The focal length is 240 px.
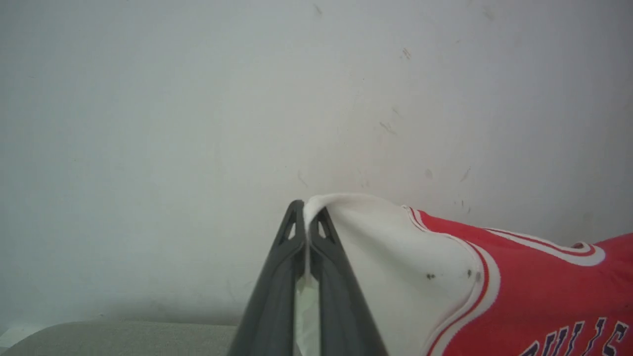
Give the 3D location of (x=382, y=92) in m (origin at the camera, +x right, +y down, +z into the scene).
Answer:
(0.091, -0.108, 0.328)

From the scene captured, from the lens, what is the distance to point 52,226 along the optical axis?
0.405m

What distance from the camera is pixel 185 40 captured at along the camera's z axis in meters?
0.296

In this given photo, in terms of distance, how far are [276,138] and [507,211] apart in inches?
16.18

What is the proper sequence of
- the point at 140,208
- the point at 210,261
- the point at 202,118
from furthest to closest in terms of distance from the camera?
1. the point at 210,261
2. the point at 140,208
3. the point at 202,118

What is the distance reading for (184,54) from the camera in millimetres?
302

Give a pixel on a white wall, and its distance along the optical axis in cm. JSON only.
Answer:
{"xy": [198, 98], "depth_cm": 32.5}

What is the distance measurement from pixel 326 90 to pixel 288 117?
0.063 meters

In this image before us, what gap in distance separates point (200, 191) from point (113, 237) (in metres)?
0.194

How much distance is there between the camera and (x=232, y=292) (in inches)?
18.75

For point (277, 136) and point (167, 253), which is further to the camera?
point (167, 253)

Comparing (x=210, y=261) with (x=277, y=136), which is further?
(x=210, y=261)

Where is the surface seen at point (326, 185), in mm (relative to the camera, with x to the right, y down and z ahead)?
(17, 21, 384)

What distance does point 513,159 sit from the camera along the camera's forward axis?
1.228 ft

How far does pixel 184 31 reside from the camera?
292 millimetres

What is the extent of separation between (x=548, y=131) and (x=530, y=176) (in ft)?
0.245

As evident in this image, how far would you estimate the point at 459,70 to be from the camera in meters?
0.319

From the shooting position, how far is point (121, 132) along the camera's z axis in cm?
34.2
